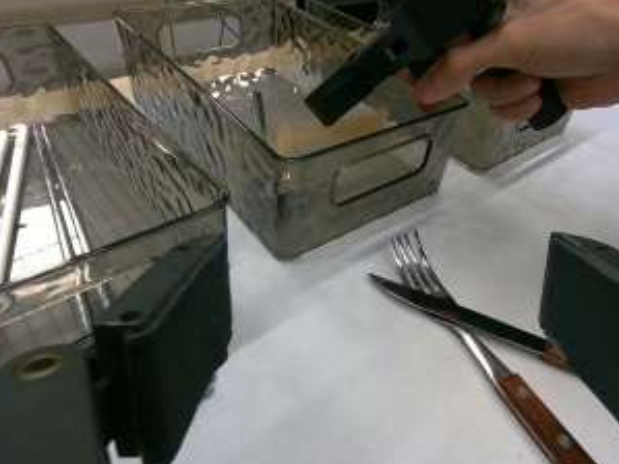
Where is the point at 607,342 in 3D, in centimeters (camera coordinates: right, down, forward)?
(5.2, 1.9, 7.4)

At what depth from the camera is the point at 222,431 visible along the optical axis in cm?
20.5

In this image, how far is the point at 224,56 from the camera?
0.460 m

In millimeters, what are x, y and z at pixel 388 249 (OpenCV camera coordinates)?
(53, 12, 298)

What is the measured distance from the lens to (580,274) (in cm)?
7.9

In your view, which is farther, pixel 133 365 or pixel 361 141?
pixel 361 141

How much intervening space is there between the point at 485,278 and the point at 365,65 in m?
0.152

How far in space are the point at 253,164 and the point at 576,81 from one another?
18.5cm

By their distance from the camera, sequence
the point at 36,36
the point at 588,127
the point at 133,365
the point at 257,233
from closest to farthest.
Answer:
the point at 133,365 < the point at 257,233 < the point at 36,36 < the point at 588,127

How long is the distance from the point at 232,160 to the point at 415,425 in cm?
18.3

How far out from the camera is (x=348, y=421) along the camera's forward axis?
210 mm

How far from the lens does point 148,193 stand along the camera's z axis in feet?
1.001

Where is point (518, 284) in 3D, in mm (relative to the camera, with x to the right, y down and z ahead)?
(135, 34, 279)

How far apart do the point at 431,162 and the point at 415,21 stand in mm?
112

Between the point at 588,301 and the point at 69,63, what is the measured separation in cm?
37.1

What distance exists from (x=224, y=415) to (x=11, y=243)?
0.171 meters

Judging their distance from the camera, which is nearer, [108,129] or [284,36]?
[108,129]

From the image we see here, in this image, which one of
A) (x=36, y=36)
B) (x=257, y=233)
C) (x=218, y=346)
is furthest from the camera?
(x=36, y=36)

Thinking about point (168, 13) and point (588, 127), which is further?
point (588, 127)

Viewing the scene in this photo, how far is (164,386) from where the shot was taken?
68 millimetres

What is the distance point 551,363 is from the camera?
0.234 m

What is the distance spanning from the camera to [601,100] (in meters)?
0.230

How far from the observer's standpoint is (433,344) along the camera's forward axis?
0.243 meters
